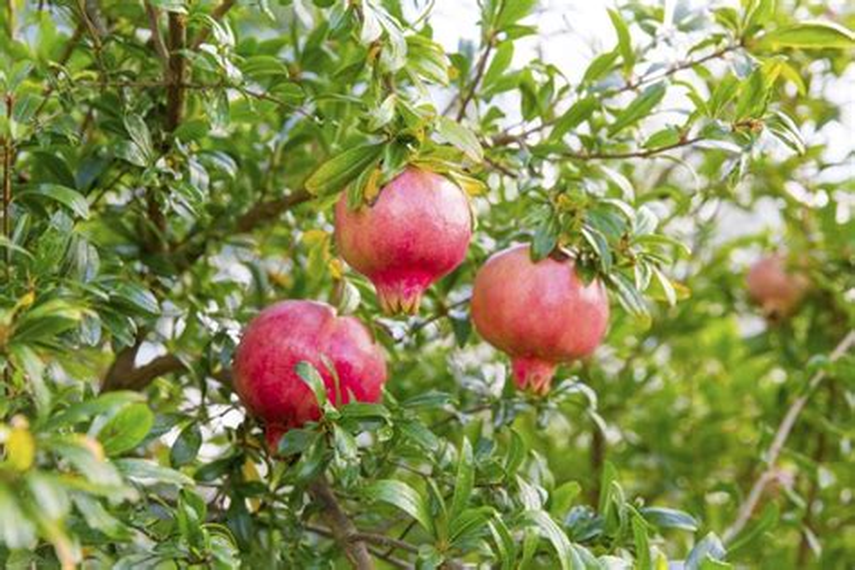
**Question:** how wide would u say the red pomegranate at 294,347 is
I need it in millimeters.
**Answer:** 91 mm.

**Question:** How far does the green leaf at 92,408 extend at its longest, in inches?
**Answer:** 1.9 in.

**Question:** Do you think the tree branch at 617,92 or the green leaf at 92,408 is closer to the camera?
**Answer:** The green leaf.

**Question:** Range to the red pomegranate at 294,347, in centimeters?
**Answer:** 113.3 cm.

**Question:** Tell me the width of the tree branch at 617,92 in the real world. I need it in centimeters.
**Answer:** 0.6 cm.

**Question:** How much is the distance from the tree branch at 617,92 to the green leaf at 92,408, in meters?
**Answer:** 0.537 m.

